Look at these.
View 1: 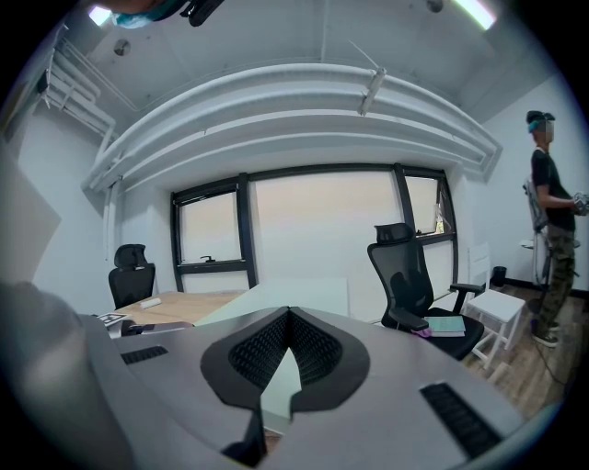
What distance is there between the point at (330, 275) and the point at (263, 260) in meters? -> 0.64
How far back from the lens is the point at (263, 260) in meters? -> 1.25
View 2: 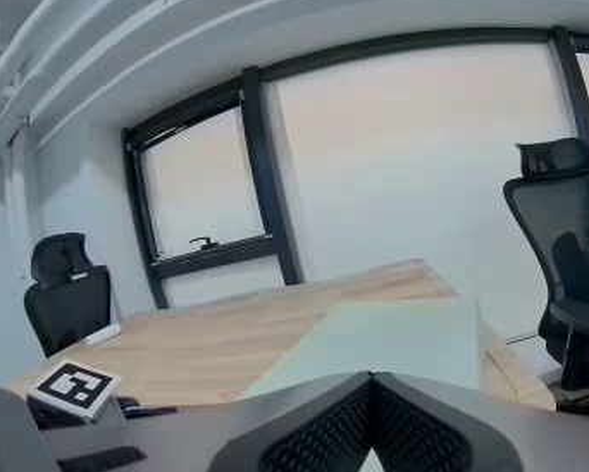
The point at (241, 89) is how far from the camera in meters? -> 1.23
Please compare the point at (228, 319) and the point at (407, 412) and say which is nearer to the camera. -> point at (407, 412)
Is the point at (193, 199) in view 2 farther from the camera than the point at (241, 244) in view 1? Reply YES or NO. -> YES.
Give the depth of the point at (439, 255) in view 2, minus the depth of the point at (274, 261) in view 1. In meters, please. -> -0.18
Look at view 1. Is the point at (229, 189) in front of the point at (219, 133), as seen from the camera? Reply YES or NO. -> NO.
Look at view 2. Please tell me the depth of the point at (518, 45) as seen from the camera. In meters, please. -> 0.81
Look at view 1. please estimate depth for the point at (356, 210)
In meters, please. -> 1.24
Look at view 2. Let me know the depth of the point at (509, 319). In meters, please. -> 0.97
